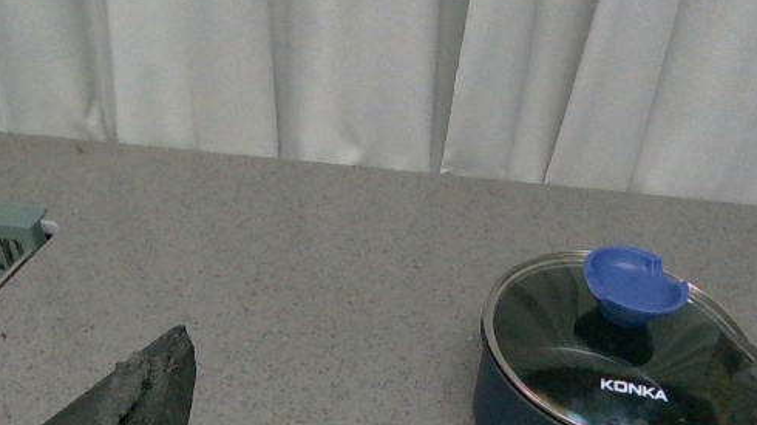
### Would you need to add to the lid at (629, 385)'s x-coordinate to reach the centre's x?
no

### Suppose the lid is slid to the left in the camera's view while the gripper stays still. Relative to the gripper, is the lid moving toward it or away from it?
toward it

